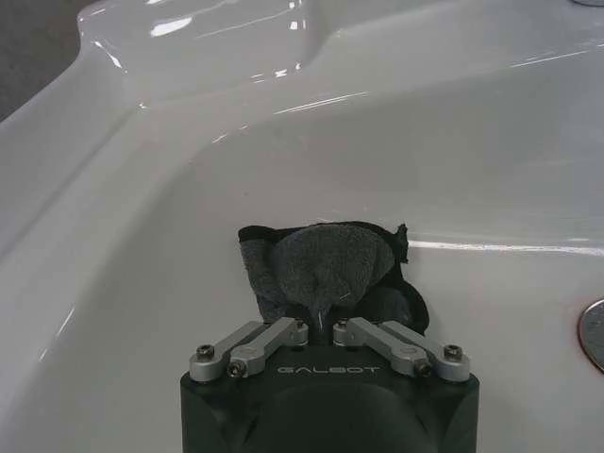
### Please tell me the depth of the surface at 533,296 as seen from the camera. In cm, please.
24.6 cm.

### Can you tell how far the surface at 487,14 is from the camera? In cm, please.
23.7 cm.

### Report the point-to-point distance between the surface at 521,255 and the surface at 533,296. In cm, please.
3.0 cm.

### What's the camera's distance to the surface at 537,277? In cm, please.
25.0 cm.

